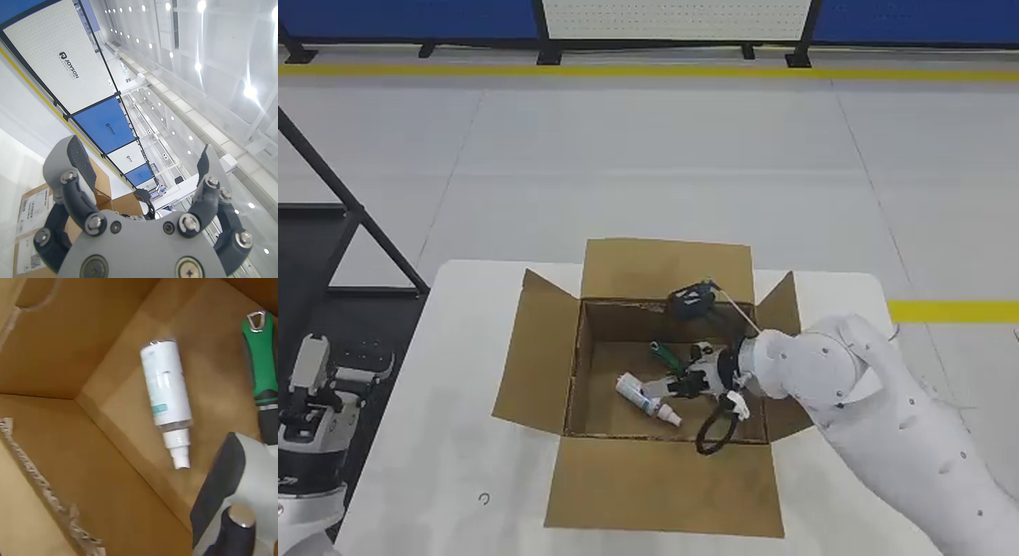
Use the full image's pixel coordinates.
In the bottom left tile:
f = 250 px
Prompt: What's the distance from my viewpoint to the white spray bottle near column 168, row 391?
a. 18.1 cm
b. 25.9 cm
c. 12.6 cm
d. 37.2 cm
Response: b

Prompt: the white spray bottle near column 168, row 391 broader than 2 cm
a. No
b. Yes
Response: b

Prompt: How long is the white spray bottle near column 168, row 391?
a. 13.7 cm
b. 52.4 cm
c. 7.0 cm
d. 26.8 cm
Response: a

